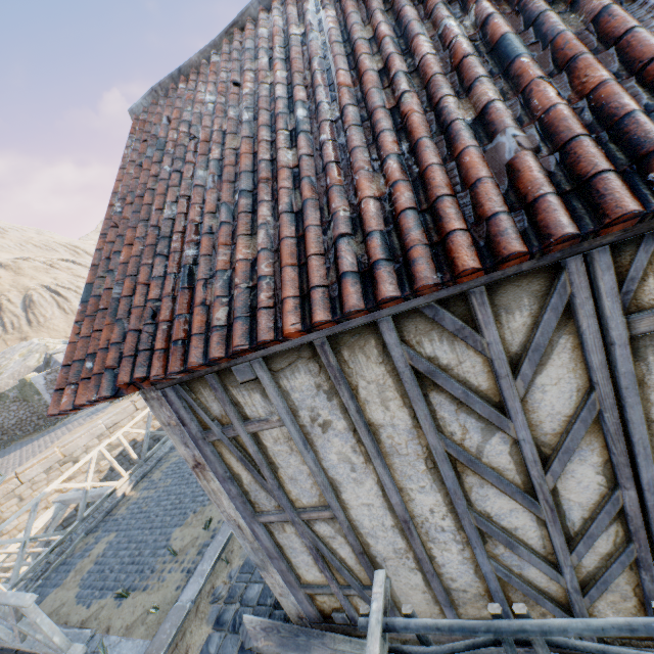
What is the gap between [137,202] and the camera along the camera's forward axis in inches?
136

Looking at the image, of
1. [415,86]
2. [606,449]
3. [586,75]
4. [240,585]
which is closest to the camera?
[586,75]

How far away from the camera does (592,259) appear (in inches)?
55.2

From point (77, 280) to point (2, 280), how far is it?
9.92 meters

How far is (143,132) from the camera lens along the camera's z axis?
14.2ft

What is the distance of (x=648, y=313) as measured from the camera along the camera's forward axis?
4.68 ft

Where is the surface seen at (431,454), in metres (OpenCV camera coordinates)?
(0.66, 0.80, 2.06)

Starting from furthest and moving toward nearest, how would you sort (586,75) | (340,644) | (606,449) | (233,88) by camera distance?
(233,88) → (340,644) → (606,449) → (586,75)

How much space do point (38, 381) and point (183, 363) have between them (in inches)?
919

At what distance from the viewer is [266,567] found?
304 centimetres

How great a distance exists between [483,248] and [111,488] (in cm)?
933

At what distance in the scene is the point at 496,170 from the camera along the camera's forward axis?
1.56 meters

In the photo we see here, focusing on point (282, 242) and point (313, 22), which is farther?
point (313, 22)

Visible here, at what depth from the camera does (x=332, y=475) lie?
237 centimetres

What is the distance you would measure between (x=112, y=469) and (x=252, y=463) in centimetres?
1618

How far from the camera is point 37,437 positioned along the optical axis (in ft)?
59.1

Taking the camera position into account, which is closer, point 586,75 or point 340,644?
point 586,75

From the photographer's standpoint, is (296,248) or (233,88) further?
(233,88)

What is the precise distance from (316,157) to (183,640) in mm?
5169

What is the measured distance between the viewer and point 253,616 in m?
3.49

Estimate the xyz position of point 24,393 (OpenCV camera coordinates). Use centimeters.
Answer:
(-1805, 399, 1948)

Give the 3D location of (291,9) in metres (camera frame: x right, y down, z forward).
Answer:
(-0.36, -3.22, 3.32)

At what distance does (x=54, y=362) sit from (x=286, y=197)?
87.1 ft
